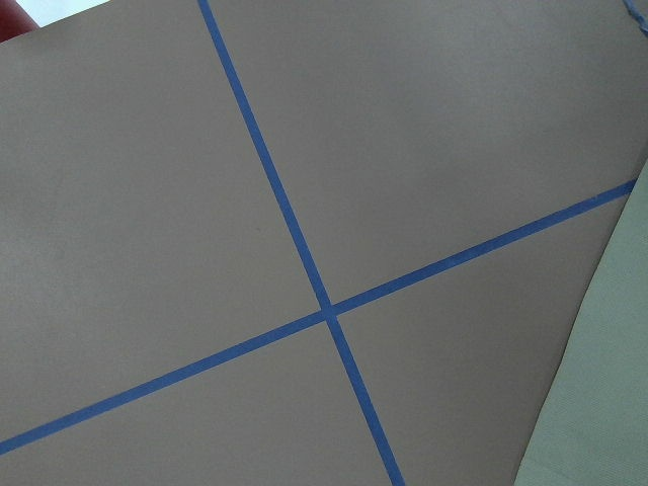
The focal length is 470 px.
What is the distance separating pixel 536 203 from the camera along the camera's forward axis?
438 millimetres

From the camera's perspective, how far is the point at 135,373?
1.378 feet

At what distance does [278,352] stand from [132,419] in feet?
0.459

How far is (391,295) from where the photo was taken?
16.74 inches

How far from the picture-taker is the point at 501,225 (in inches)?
17.12

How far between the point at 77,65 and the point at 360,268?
0.368 m

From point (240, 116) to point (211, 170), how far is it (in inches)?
2.48

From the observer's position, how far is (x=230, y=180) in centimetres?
45.8

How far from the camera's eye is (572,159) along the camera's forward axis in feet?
1.463

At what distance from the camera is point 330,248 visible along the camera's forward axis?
17.24 inches

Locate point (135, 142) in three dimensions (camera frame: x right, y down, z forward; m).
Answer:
(-0.190, -0.104, 0.472)

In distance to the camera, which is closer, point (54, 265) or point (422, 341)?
point (422, 341)

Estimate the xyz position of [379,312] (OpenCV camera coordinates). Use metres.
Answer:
(0.049, 0.060, 0.422)

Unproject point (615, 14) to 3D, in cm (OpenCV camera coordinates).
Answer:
(29.8, -23.7, 47.9)

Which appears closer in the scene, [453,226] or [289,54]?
[453,226]

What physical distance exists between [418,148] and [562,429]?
0.278 metres

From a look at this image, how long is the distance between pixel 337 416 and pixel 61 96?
1.390 ft

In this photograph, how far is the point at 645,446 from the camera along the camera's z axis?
38.5 cm

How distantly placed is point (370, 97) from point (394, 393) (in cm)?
28.3

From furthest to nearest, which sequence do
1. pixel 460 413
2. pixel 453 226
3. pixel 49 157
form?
pixel 49 157
pixel 453 226
pixel 460 413

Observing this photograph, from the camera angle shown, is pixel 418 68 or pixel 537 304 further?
pixel 418 68

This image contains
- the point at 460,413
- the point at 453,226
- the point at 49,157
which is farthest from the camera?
the point at 49,157

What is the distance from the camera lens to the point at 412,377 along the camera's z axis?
1.338ft
